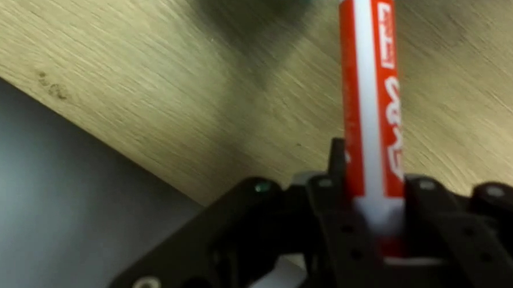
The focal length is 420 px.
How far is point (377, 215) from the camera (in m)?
0.13
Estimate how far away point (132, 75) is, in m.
0.28
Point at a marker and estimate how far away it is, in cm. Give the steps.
Position in the image: (371, 105)
Edges: (343, 95), (399, 93)
Apparent size = sqrt((399 - 343)**2 + (95 - 93)**2) = 56 px
Actual size ~ 1.8 cm
Distance = focal length * actual size / apparent size = 420 * 1.8 / 56 = 13.5 cm
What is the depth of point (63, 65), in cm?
27.9
